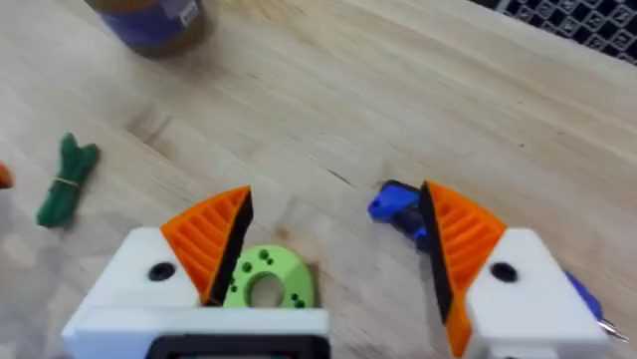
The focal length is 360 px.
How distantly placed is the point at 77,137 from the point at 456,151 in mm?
444

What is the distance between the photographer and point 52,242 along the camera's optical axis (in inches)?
15.13

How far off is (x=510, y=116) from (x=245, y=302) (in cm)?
34.5

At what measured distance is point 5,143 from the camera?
441 mm

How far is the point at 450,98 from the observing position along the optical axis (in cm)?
42.7

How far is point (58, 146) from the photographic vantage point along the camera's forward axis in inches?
17.12

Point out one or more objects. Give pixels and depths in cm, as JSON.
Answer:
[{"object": "dark-green vegetable", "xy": [68, 179], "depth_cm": 39.4}, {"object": "screwdriver", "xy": [399, 203], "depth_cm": 33.8}]

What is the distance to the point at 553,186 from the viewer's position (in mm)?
373

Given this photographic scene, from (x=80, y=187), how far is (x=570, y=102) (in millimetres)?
561

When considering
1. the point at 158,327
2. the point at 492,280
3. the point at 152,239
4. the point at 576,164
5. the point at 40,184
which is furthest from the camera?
the point at 40,184

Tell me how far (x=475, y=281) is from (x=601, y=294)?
0.273 m

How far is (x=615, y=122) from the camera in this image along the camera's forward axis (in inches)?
15.75

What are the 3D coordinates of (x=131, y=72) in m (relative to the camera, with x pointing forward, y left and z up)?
(0.476, 0.249, 0.133)

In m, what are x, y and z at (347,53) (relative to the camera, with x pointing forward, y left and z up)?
(0.466, -0.032, 0.154)

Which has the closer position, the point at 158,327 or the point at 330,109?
the point at 158,327

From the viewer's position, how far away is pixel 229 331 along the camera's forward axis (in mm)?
114

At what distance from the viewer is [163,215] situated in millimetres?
389

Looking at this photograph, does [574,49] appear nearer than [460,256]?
No
